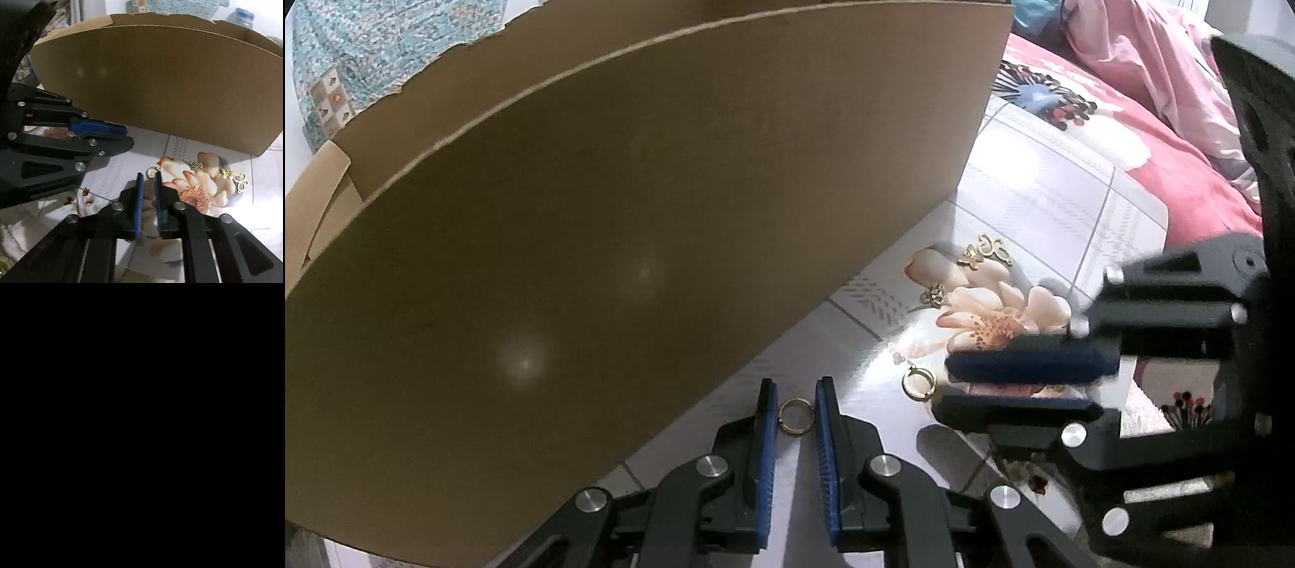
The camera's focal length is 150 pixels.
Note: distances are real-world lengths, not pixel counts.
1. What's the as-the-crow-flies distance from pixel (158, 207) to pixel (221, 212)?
Looks like 6.7cm.
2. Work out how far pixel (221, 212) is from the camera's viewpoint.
Its depth is about 10.5cm.
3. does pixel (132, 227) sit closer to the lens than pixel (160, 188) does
yes
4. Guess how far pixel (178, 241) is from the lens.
Close to 9.6cm.
